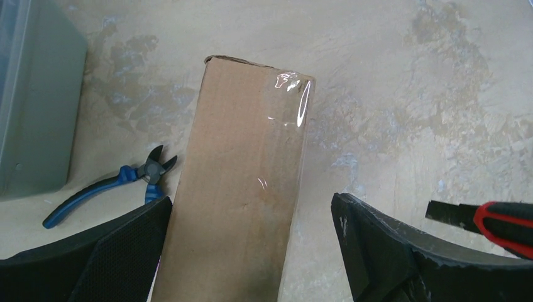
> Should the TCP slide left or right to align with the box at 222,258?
Left
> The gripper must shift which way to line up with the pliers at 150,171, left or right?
Left
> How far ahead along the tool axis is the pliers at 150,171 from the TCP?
About 0.102m
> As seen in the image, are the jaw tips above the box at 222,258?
Yes
